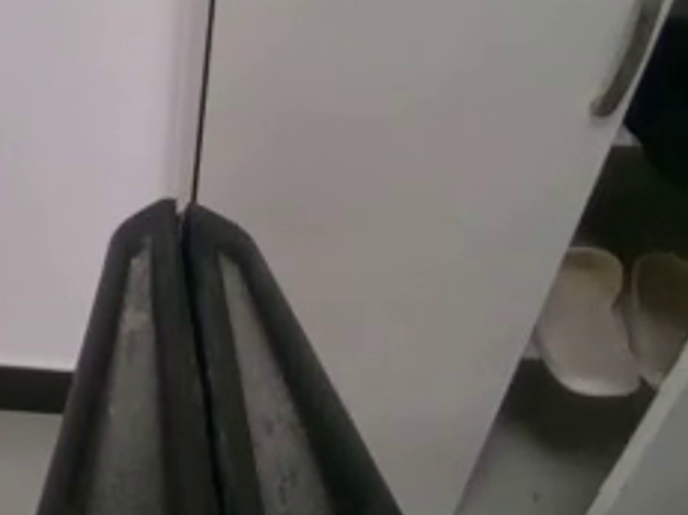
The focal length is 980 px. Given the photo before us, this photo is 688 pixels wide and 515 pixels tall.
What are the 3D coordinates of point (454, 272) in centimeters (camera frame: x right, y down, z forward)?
(6.7, 1.0, 67.0)

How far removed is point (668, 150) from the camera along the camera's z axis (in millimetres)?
670

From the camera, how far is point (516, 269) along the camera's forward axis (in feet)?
2.218

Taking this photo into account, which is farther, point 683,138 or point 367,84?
point 683,138

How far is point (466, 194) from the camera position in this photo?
62.9cm

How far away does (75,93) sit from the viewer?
849 mm

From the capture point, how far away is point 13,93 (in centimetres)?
84.0

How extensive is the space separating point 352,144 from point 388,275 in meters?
0.110

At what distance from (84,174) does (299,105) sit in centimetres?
40.7

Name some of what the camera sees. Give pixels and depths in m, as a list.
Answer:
- low shelf (528,510): 0.975 m

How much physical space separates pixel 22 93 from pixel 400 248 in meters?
0.400

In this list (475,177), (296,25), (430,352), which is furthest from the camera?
(430,352)

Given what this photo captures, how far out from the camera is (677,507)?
783 mm

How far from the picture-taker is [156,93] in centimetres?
85.9

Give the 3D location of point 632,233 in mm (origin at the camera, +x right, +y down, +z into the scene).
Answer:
(239, -20, 921)

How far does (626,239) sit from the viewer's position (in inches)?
36.08

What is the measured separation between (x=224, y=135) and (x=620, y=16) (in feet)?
0.716

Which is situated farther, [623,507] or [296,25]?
[623,507]
